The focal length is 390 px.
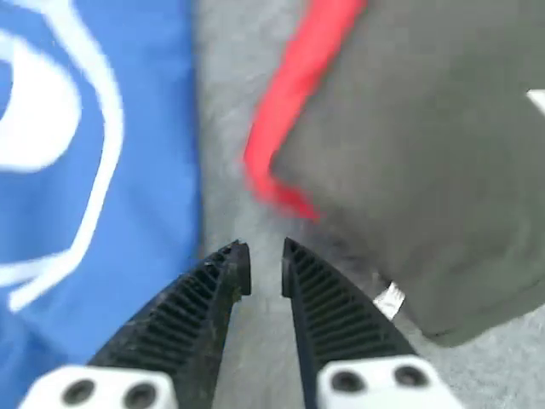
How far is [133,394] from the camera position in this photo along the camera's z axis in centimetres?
7.3

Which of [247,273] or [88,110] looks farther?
[88,110]

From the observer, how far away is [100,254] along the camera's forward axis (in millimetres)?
167

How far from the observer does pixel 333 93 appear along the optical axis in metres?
0.136

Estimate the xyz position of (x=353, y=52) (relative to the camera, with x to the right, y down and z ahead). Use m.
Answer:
(0.030, -0.052, 0.137)

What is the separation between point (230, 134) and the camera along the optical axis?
0.173 meters

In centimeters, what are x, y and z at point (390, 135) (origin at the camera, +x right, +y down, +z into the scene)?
(4.5, -2.3, 14.1)

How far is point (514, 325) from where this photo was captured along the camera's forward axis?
256 mm

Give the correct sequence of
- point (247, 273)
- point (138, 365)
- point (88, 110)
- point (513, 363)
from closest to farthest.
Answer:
point (138, 365) → point (247, 273) → point (88, 110) → point (513, 363)

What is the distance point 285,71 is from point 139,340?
0.115m

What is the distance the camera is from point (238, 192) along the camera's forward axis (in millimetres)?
181

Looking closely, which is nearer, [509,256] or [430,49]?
[430,49]

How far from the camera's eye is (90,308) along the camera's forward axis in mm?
169

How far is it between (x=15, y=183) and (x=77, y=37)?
62 millimetres

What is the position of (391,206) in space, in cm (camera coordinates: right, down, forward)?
(4.7, 0.3, 14.8)

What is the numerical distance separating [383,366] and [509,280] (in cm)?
13.1

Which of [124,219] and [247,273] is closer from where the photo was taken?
[247,273]

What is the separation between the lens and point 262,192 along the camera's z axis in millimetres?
155

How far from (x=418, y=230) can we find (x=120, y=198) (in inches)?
4.88

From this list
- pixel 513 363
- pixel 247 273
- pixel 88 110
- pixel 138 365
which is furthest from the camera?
pixel 513 363

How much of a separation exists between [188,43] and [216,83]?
1.9 cm

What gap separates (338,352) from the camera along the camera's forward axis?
3.36 inches

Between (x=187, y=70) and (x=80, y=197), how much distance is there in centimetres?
6.8
